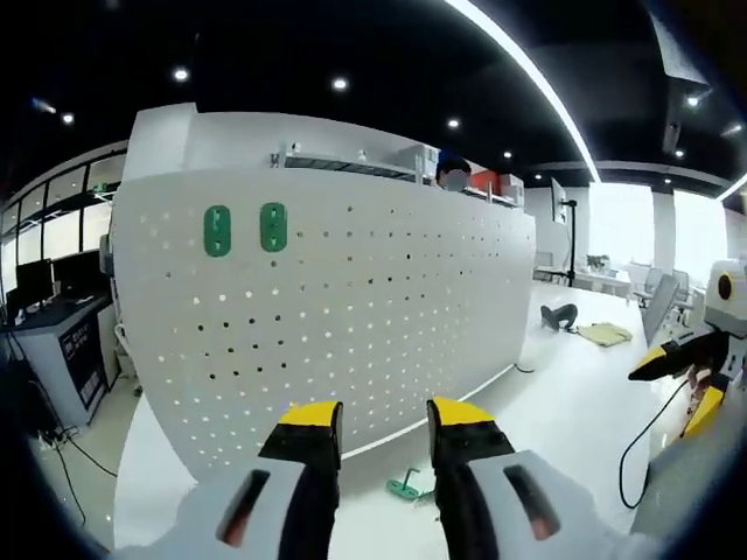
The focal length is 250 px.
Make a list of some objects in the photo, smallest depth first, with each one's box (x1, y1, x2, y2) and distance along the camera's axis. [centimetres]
1. green plastic hook: [203, 205, 231, 258]; 17.5 cm
2. white pegboard: [113, 169, 535, 480]; 20.2 cm
3. green plastic hook: [260, 202, 287, 252]; 20.3 cm
4. green plastic hook: [386, 468, 420, 501]; 23.1 cm
5. black plastic object: [540, 304, 578, 331]; 75.3 cm
6. black computer monitor: [551, 177, 567, 224]; 157.5 cm
7. gray office chair: [533, 251, 554, 282]; 343.8 cm

